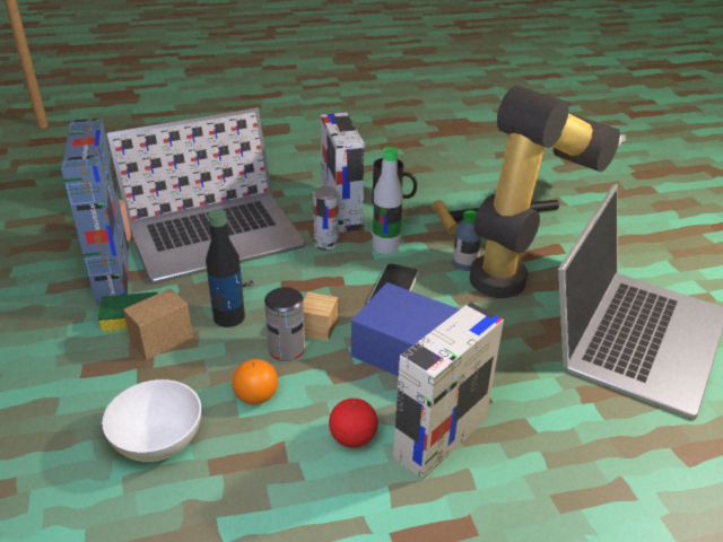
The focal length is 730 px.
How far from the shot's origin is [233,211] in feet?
5.445

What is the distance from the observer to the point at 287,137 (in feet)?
6.564

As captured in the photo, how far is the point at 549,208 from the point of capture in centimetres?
169.7

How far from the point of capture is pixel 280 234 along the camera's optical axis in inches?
62.61

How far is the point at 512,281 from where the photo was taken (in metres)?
1.429

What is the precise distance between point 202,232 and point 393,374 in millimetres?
585

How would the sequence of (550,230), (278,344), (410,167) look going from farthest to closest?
1. (410,167)
2. (550,230)
3. (278,344)

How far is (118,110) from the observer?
212.2 centimetres

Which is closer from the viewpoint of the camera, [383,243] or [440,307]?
[440,307]

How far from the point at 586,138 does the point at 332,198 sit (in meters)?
0.507

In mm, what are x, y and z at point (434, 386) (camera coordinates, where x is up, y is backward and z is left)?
(-155, -972, -98)

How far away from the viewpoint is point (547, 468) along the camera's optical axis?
1.108m

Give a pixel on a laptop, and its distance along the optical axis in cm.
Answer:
(197, 183), 164.5 cm

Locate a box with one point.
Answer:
(96,208)

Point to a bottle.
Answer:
(224, 273)

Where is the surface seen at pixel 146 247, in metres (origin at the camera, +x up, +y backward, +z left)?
(0.049, -1.539, 0.456)

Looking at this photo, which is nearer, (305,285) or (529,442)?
(529,442)

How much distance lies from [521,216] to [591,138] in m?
0.196

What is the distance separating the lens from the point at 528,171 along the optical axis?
1312 mm

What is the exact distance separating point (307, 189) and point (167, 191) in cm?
33.9
